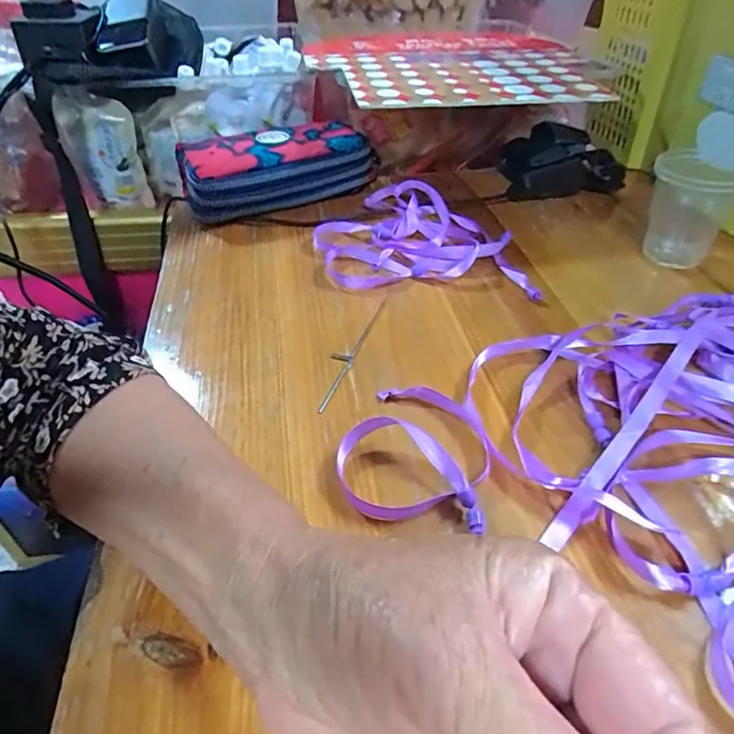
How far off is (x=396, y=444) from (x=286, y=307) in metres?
0.15

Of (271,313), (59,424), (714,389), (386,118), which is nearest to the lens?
(59,424)

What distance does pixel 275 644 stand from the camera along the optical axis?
140mm

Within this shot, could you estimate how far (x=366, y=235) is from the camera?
0.46 meters

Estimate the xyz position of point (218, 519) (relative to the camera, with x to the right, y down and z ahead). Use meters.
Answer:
(-0.049, 0.050, 0.177)

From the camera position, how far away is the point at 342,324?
0.38 meters

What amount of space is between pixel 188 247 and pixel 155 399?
26.1cm

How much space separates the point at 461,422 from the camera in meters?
0.31

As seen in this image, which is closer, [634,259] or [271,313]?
[271,313]

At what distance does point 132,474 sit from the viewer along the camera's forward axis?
0.678 feet

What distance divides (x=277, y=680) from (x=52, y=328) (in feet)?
0.68

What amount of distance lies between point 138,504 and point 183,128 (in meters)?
0.48

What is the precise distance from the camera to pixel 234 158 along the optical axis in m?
0.48

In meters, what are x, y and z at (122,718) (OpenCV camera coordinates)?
(-0.095, 0.135, 0.208)

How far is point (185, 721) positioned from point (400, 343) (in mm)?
237

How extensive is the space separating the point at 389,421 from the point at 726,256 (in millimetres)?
356

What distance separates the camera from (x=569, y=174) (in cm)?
54.3

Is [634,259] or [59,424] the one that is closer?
[59,424]

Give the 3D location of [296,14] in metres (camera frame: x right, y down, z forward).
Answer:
(-0.101, -0.504, 0.745)

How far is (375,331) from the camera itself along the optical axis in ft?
1.23

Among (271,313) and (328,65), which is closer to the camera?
(271,313)

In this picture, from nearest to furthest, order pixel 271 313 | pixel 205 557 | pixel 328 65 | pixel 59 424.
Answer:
pixel 205 557 → pixel 59 424 → pixel 271 313 → pixel 328 65

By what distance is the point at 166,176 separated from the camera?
0.61 meters
